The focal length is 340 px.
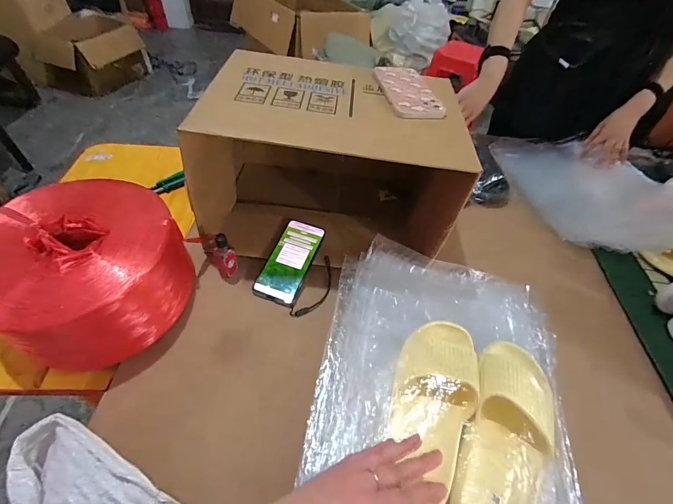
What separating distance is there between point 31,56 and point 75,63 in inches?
8.46

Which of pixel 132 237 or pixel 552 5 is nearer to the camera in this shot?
pixel 132 237

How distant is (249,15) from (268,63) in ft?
6.340

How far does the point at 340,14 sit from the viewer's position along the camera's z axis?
1.710 metres

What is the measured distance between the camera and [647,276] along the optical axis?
690 millimetres

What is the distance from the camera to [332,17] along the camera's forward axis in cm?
170.5

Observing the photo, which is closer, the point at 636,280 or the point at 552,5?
the point at 636,280

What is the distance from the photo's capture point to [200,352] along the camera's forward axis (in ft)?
1.672

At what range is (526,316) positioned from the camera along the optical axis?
585 millimetres

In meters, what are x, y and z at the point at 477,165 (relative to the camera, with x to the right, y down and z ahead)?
(0.193, -0.119, 0.460)

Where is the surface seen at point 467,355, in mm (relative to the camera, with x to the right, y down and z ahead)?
(192, 151, 492)

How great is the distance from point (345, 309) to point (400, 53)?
8.504 ft

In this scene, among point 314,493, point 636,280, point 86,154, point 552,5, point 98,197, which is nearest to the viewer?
point 314,493

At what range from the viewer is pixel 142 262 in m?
0.449

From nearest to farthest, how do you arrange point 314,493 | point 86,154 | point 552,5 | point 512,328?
point 314,493, point 512,328, point 86,154, point 552,5

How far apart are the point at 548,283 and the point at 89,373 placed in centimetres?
80.6

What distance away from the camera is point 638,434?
50.6cm

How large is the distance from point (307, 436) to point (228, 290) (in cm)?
26.5

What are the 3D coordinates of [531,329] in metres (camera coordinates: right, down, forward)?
(0.328, 0.131, 0.568)

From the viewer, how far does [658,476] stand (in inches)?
18.51

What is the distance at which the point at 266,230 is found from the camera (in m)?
0.636

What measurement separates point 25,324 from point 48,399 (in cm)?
92.3

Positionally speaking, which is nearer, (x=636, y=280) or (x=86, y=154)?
(x=636, y=280)
